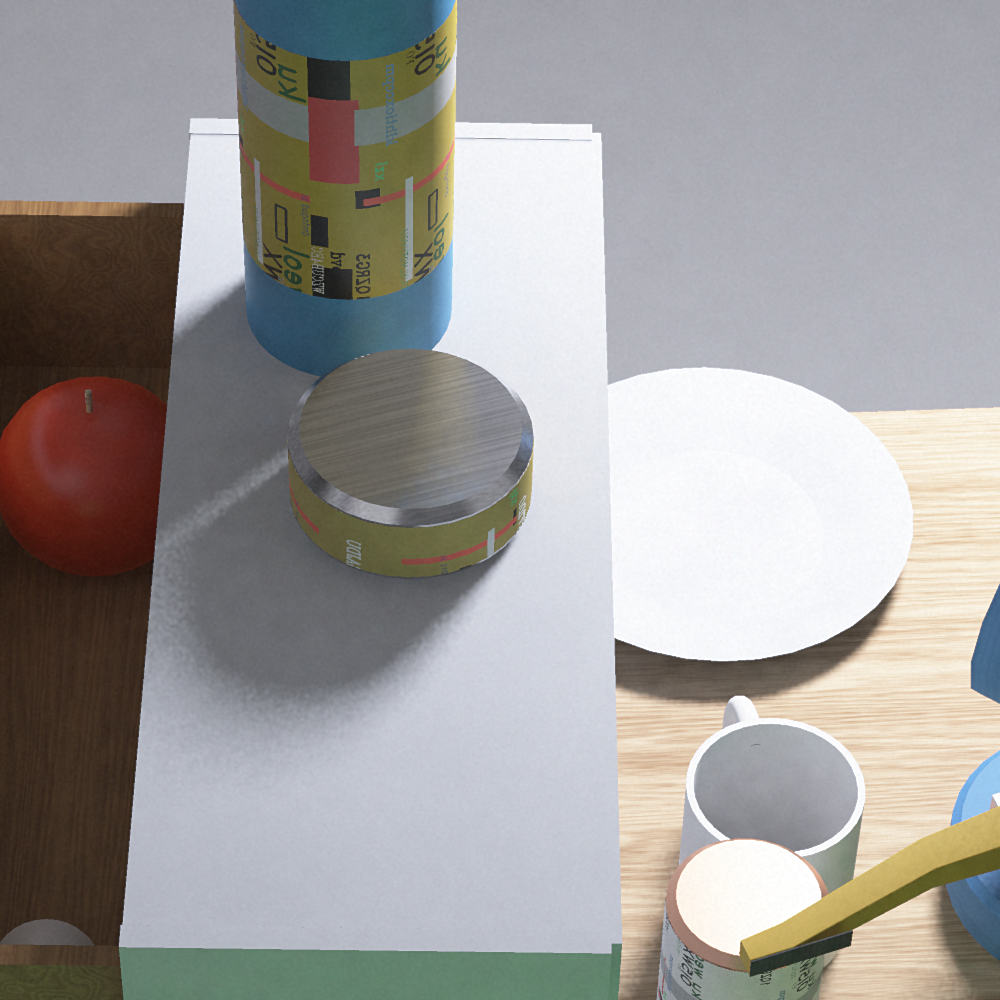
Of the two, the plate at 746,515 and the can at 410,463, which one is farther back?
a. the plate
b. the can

a.

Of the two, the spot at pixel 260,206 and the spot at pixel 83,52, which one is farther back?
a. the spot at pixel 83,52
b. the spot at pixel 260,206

a.

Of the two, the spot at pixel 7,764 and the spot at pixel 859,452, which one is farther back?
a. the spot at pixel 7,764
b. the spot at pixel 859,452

b.

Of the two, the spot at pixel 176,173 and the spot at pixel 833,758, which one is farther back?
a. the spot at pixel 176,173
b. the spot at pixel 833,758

a.

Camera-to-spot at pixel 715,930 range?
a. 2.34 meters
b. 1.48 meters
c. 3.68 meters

b.

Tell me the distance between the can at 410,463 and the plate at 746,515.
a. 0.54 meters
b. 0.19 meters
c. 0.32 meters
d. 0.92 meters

a.

